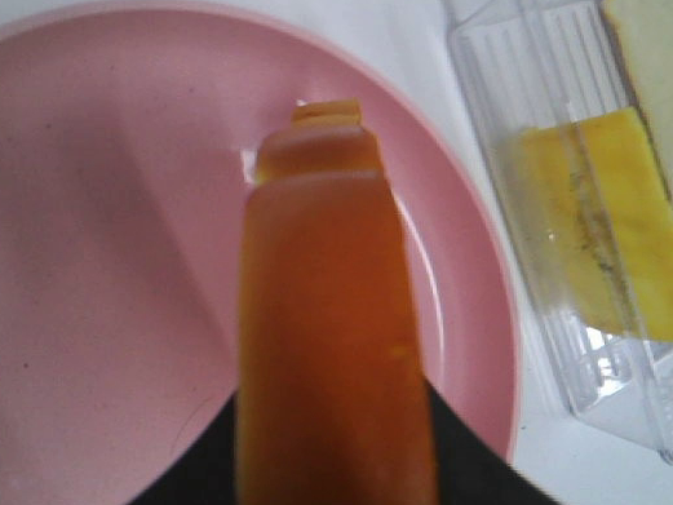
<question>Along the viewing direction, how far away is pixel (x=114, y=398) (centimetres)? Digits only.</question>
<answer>18.3</answer>
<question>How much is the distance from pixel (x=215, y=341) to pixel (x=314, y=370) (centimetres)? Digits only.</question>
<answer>14.0</answer>
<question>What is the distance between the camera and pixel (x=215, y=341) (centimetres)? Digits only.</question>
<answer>19.7</answer>
